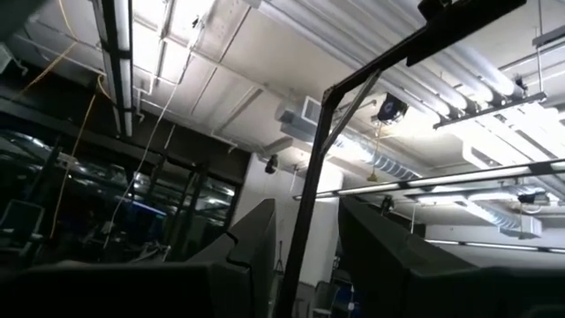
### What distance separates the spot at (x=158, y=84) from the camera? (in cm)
399.4 cm

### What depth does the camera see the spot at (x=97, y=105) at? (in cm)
483.0 cm

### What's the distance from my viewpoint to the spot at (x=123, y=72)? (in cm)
234.2 cm

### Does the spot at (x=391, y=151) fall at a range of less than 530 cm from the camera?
yep

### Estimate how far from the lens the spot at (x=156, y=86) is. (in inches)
159.9 in

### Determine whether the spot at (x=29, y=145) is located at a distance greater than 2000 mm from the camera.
yep

